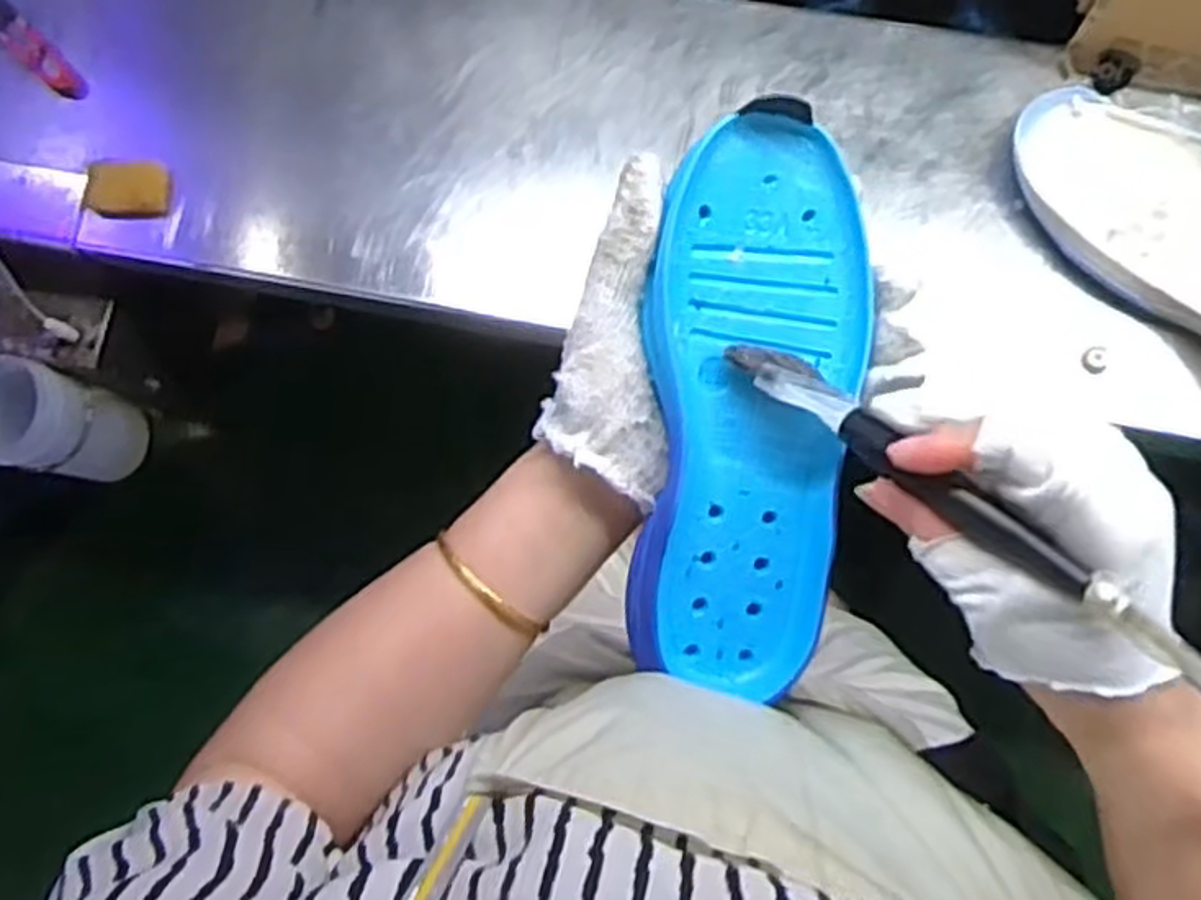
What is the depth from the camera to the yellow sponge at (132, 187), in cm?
66.2
